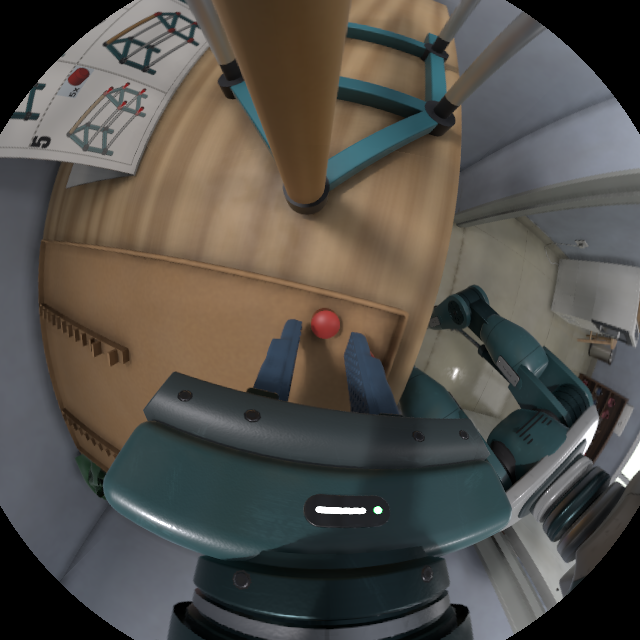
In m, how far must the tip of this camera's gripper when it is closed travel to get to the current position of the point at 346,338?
0.038

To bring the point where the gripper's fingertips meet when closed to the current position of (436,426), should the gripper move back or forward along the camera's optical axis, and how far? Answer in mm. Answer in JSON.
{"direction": "back", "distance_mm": 89}

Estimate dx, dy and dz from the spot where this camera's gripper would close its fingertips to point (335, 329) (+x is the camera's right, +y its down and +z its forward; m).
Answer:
(0.009, -0.006, 0.015)

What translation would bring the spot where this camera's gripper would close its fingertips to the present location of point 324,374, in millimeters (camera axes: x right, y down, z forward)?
(1, 35, 40)

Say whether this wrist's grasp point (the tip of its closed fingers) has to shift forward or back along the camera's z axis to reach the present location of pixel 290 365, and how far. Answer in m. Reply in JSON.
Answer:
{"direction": "back", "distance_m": 0.051}

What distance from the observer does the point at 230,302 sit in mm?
176

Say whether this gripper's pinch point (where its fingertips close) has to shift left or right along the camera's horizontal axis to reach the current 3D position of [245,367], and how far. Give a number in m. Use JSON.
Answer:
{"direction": "left", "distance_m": 0.069}

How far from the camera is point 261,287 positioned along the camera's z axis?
0.571ft

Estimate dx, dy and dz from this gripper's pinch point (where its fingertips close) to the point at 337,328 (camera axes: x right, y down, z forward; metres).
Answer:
(0.011, -0.006, 0.016)

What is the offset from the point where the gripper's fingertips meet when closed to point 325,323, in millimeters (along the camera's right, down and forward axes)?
(1, -10, 13)

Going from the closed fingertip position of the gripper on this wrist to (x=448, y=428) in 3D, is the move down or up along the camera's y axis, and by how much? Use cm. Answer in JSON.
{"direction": "down", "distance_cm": 2.5}

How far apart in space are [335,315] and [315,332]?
0.020 m

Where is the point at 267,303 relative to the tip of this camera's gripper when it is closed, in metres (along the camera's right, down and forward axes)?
(-0.045, -0.026, 0.025)

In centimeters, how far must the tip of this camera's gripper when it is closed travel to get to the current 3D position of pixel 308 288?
3.9

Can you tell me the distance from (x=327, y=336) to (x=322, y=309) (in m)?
0.021

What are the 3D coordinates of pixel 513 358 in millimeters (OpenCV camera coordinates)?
(412, 82, 344)

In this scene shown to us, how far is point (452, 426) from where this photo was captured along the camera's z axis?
6.4 cm

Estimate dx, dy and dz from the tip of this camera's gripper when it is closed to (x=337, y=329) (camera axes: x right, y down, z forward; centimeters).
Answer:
(1.1, -0.6, 1.6)

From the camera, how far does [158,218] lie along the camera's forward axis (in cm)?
15.9

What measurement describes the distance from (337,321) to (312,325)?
0.062ft
